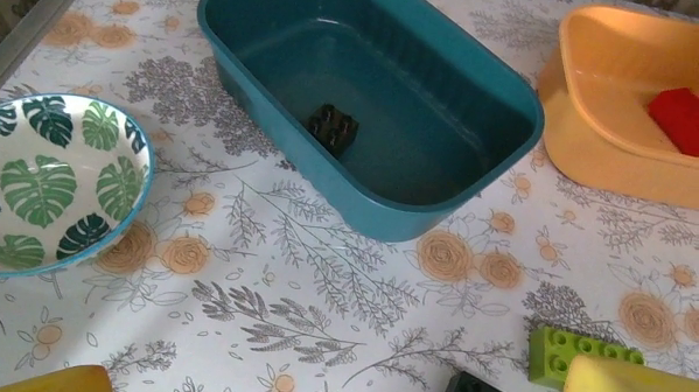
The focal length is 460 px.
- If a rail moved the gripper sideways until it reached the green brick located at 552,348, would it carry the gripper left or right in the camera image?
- right
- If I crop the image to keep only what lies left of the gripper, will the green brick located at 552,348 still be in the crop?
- no
